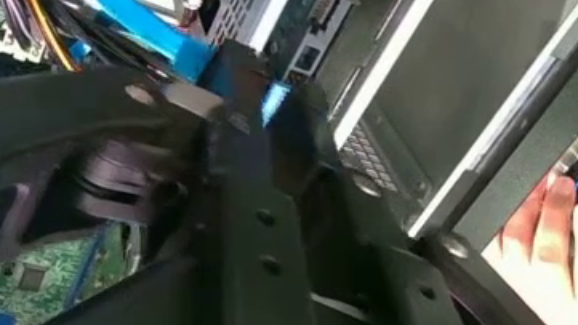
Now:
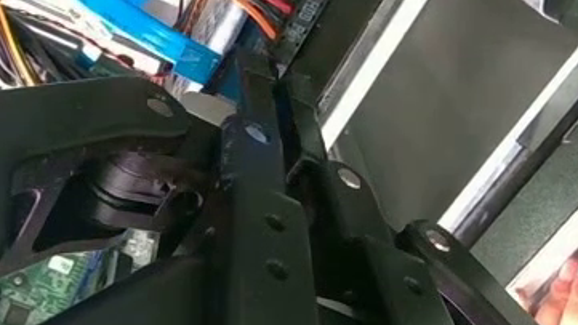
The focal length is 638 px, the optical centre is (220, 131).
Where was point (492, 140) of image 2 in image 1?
[511, 57]
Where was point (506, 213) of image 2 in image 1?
[544, 117]
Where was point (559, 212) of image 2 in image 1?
out of view
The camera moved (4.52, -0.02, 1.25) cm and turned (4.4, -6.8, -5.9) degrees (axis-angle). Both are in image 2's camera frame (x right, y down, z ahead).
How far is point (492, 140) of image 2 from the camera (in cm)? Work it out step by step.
Match in image 1: (511, 57)
Lens distortion: small
Corrected for the turn = (511, 57) rotated by (-4.4, 6.8, 5.9) degrees = (611, 139)
Disparity in x = 611 − 492 = 119 px
Pixels from centre = 611 − 220 = 391 px
Depth = (focal length × move right − pixels from centre × move ahead) ÷ disparity = (638 × 4.52 − 391 × 1.25) ÷ 119 = (2883.76 − 488.75) ÷ 119 = 2395.01 ÷ 119 = 20.1 cm
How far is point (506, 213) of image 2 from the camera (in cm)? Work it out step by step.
Match in image 1: (544, 117)
Lens distortion: small
Corrected for the turn = (544, 117) rotated by (-4.4, 6.8, 5.9) degrees = (644, 207)
Disparity in x = 644 − 506 = 138 px
Pixels from centre = 644 − 220 = 424 px
Depth = (focal length × move right − pixels from centre × move ahead) ÷ disparity = (638 × 4.52 − 424 × 1.25) ÷ 138 = (2883.76 − 530) ÷ 138 = 2353.76 ÷ 138 = 17.1 cm
